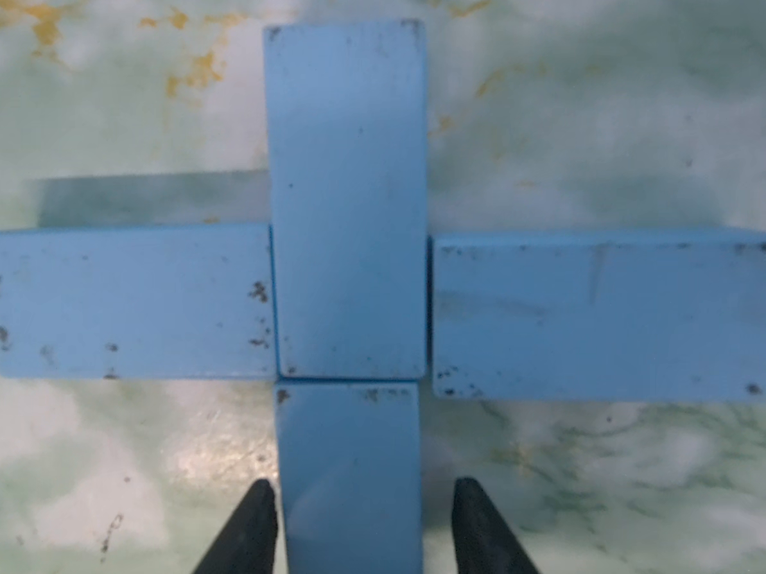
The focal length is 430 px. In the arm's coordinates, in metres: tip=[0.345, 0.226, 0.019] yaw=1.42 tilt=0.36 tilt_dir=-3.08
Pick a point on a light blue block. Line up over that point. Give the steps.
Light blue block: pixel (348, 426)
Going straight down, the gripper lands at: (355, 504)
Gap right in the image ≈ 0.000 m
Gap up in the image ≈ 0.021 m
Image right, in the arm's axes = (cos(yaw), sin(yaw)) = (cos(1.42), sin(1.42)) = (0.150, 0.989)
Image up, in the arm's axes = (-sin(yaw), cos(yaw)) = (-0.989, 0.150)
Move = gap right · image right + gap up · image up = 0.000 · (0.150, 0.989) + 0.021 · (-0.989, 0.150) = (-0.021, 0.003) m
New position = tip + move = (0.345, 0.226) + (-0.021, 0.003) = (0.324, 0.229) m
Distance to move = √((-0.021)² + 0.003²) = 0.021 m
Lined up to begin with (within 0.02 m)? 0.021 ≥ 0.02, so no
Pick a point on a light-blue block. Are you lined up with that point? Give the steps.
Light-blue block: pixel (142, 303)
Going straight down, the gripper lands at: (355, 504)
Gap right in the image ≈ -0.043 m
Gap up in the image ≈ 0.042 m
Image right, in the arm's axes = (cos(yaw), sin(yaw)) = (cos(1.42), sin(1.42)) = (0.150, 0.989)
Image up, in the arm's axes = (-sin(yaw), cos(yaw)) = (-0.989, 0.150)
Move = gap right · image right + gap up · image up = -0.043 · (0.150, 0.989) + 0.042 · (-0.989, 0.150) = (-0.048, -0.036) m
New position = tip + move = (0.345, 0.226) + (-0.048, -0.036) = (0.297, 0.190) m
Distance to move = √((-0.048)² + (-0.036)²) = 0.060 m
Lined up (within 0.02 m)? 0.060 ≥ 0.02, so no
